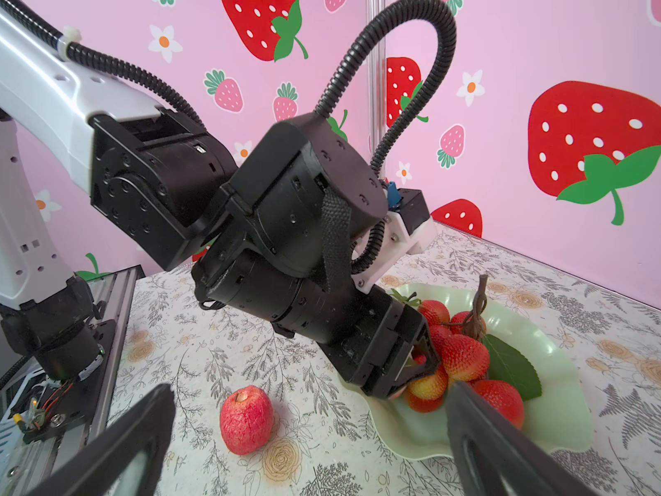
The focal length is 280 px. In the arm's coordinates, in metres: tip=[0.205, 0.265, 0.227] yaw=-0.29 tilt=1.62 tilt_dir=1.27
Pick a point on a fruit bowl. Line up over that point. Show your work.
Fruit bowl: pixel (559, 428)
Going straight down, the gripper lands: below the picture
Error right in the picture ≈ 0.196 m
Error up in the picture ≈ 0.082 m
Picture right, in the arm's axes = (cos(yaw), sin(yaw)) = (cos(-0.29), sin(-0.29)) = (0.958, -0.286)
Picture up, in the arm's axes = (-sin(yaw), cos(yaw)) = (0.286, 0.958)
Move = error right × picture right + error up × picture up = 0.196 × (0.958, -0.286) + 0.082 × (0.286, 0.958) = (0.211, 0.023) m
New position = tip + move = (0.205, 0.265) + (0.211, 0.023) = (0.416, 0.288) m
Length of the move = √(0.211² + 0.023²) = 0.212 m
Lined up to begin with (within 0.02 m)? 0.212 ≥ 0.02, so no
